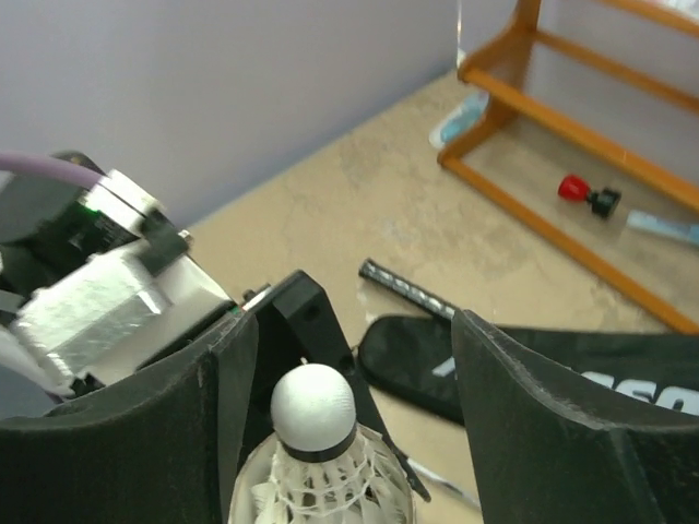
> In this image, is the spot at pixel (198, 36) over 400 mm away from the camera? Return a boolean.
True
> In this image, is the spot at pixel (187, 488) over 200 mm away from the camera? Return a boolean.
False
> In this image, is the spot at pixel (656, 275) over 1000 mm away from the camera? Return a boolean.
False
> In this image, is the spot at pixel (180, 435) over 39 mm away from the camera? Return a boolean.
True
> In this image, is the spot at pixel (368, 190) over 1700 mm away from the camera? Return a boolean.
False
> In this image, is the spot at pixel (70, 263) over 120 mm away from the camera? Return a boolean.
True
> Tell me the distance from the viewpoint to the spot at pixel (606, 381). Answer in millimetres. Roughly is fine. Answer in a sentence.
The spot at pixel (606, 381) is at a depth of 531 mm.
